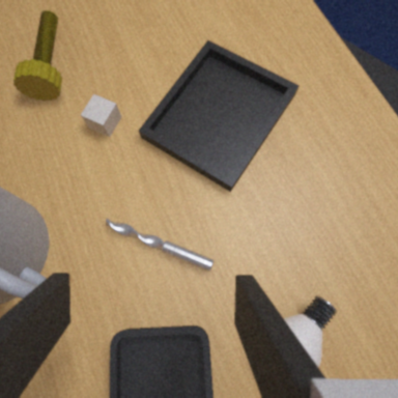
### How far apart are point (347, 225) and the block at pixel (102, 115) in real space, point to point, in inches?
8.4 in

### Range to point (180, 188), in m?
0.282 m

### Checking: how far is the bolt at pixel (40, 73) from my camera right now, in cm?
27.4 cm

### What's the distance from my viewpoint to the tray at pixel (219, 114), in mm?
297 mm

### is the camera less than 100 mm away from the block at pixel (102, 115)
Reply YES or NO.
NO

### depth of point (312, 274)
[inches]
10.3 in

